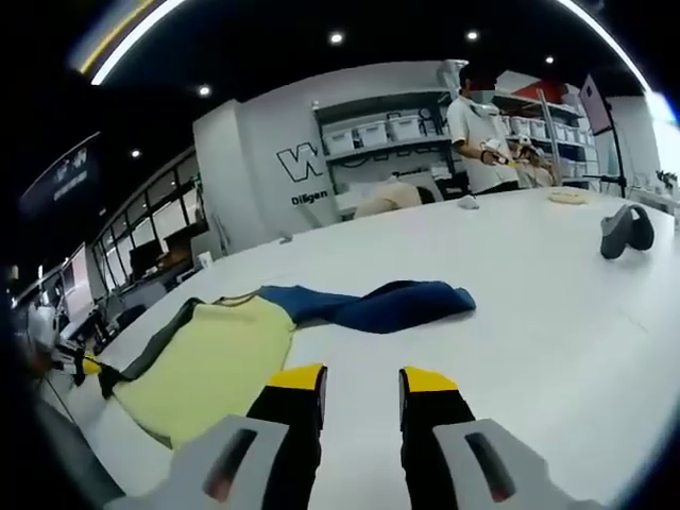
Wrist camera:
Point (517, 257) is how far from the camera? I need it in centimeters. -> About 32.6 cm.
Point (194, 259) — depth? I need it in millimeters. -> About 2004 mm.
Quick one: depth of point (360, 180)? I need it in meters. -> About 2.529 m.
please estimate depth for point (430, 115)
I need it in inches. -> About 88.2 in.
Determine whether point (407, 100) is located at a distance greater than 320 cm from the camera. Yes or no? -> No.
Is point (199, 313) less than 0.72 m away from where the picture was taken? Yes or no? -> Yes.
